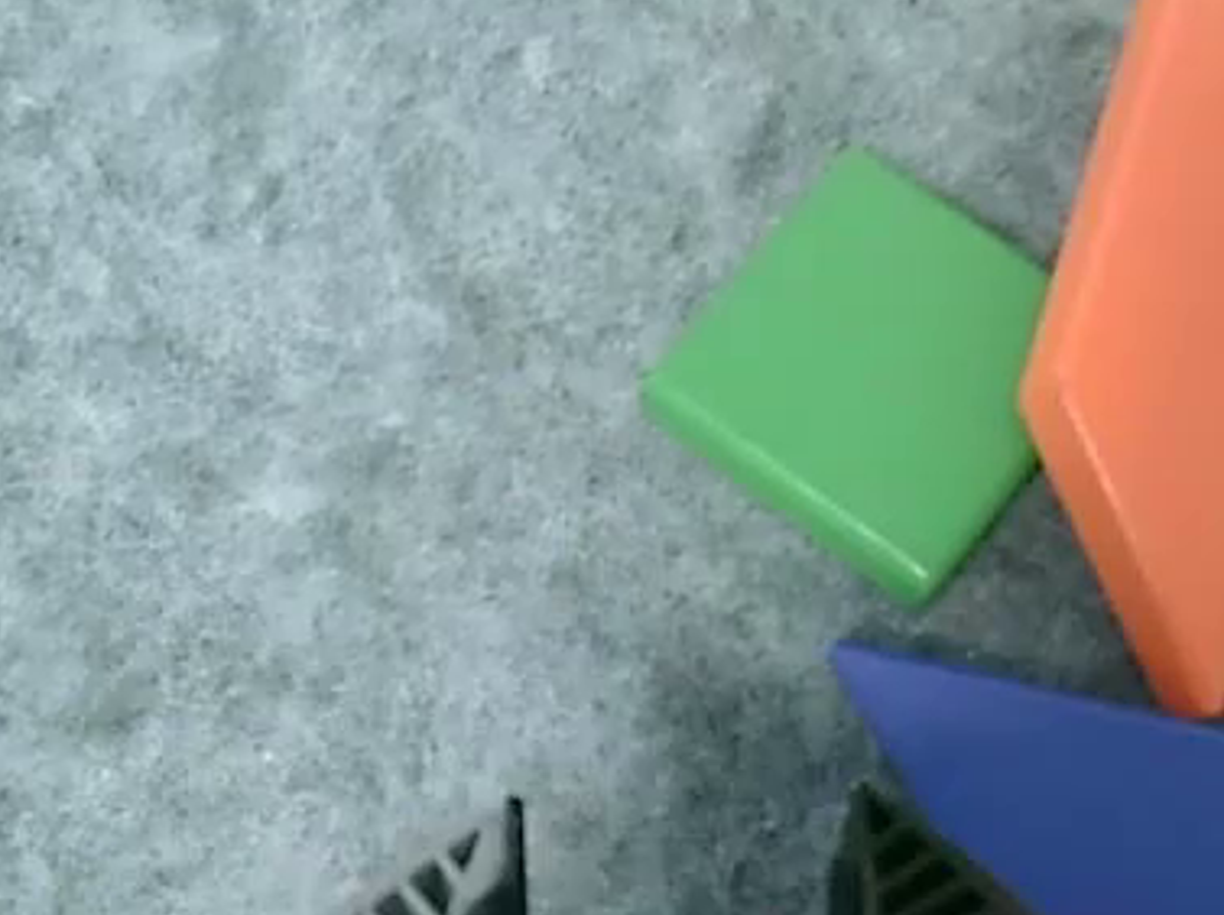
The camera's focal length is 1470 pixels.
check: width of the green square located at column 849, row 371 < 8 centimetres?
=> Yes.
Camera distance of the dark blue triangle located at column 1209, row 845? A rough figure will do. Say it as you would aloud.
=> Twelve centimetres.
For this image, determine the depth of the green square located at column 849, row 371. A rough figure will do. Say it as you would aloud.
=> Thirteen centimetres.
